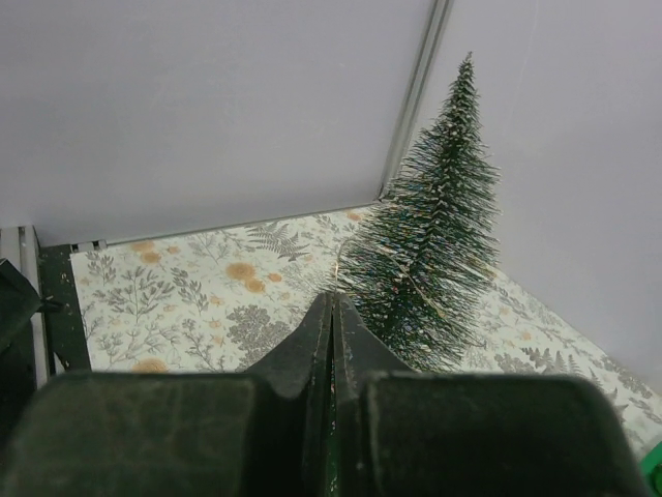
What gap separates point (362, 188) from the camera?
984 millimetres

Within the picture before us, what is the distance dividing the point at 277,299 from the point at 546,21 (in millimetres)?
612

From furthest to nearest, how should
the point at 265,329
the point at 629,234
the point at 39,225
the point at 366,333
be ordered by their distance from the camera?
the point at 39,225, the point at 629,234, the point at 265,329, the point at 366,333

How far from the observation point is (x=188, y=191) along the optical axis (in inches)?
29.47

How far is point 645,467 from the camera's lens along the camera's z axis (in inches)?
16.97

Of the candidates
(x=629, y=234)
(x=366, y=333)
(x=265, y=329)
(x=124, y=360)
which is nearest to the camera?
(x=366, y=333)

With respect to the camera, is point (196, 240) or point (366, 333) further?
point (196, 240)

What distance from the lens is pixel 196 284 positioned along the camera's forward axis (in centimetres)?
60.8

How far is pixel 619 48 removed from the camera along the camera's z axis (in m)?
0.567

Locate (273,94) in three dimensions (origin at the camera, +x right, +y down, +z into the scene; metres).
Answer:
(-0.111, -0.284, 0.726)

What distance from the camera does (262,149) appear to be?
0.778 m

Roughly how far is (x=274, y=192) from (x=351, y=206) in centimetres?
22.1

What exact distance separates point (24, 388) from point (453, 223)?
1.496ft

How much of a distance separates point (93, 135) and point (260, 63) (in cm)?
28.8

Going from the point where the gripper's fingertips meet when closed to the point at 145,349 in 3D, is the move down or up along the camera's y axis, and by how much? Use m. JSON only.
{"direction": "down", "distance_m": 0.100}

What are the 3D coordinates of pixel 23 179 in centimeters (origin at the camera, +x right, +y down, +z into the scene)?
(-46.7, -10.9, 59.9)

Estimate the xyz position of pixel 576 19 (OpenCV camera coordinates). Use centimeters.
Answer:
(36.4, -35.2, 60.3)

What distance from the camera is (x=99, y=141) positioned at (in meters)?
0.622

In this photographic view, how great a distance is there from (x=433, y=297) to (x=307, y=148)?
2.111ft

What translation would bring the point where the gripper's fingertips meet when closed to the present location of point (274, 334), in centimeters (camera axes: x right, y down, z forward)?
(-8.2, 9.4, 41.1)

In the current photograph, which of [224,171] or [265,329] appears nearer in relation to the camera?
[265,329]

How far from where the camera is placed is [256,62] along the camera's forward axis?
67.6 cm

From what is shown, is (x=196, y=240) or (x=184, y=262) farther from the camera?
(x=196, y=240)

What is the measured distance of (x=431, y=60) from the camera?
834 mm

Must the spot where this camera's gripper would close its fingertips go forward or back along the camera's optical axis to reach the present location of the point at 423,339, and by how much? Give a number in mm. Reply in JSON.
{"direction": "forward", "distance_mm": 100}

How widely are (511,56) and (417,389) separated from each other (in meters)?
0.809

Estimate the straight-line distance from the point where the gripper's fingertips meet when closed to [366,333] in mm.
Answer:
48
